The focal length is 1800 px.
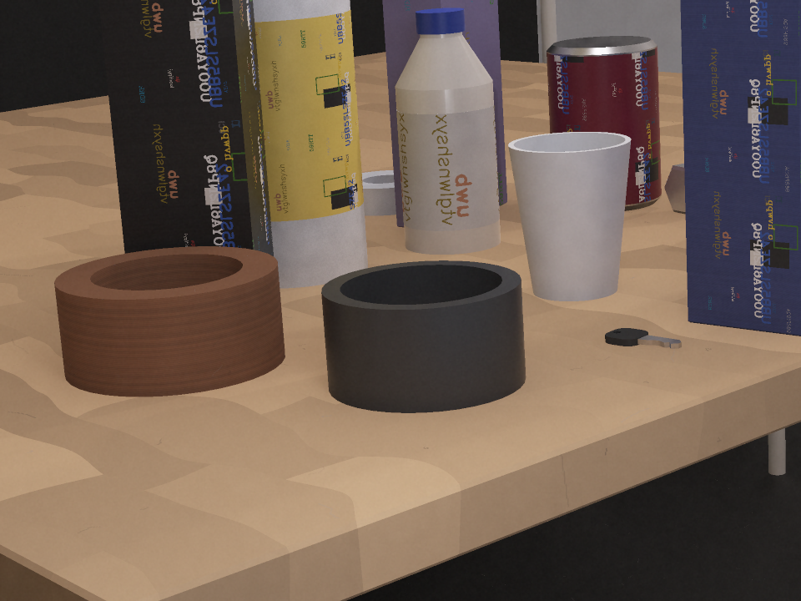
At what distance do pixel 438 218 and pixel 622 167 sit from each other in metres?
0.169

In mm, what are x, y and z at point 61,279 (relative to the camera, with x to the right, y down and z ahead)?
(-169, -11, 897)

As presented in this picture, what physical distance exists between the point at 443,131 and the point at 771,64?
275mm

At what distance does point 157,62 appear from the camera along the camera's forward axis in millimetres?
934

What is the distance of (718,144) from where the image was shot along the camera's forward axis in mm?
890

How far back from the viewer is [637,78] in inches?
46.53

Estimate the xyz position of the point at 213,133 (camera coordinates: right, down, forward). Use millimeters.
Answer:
(-98, -87, 942)

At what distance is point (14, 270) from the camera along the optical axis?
114.3cm

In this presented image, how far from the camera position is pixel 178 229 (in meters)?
0.956

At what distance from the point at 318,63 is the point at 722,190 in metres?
0.258

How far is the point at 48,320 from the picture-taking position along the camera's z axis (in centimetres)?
101.4

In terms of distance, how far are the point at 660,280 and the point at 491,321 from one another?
234mm

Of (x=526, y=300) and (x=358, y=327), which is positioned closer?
(x=358, y=327)

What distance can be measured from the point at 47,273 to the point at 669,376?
1.499ft

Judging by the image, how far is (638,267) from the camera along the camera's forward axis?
3.435 feet

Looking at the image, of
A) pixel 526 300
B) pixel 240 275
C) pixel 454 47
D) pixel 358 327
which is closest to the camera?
pixel 358 327

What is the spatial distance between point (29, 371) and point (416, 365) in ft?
0.739

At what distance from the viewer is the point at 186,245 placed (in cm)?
95.8

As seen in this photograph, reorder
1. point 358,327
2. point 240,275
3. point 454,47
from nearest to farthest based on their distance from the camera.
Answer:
point 358,327, point 240,275, point 454,47

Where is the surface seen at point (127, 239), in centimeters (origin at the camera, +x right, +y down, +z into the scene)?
(-14.6, -3.2, 95.9)

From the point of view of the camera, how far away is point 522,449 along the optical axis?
0.750 meters
